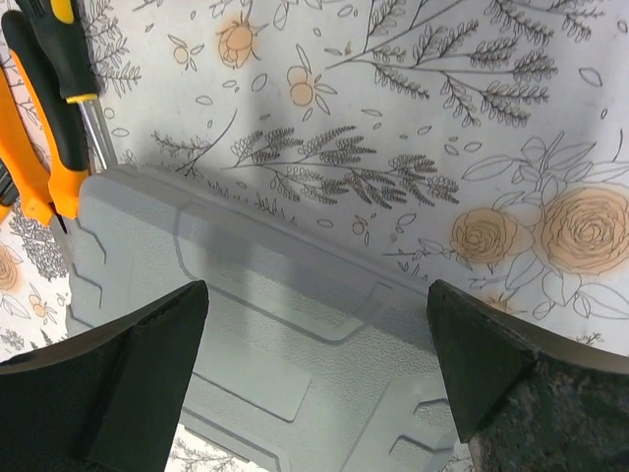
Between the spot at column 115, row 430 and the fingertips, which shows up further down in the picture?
The spot at column 115, row 430 is further down in the picture.
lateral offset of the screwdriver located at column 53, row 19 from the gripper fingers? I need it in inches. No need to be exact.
It comes to 5 in left.
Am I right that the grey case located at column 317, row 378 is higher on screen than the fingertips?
No.
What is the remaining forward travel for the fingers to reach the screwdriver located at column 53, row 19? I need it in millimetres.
Approximately 114 mm.
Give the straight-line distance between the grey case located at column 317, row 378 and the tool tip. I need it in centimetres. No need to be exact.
I estimate 4 cm.
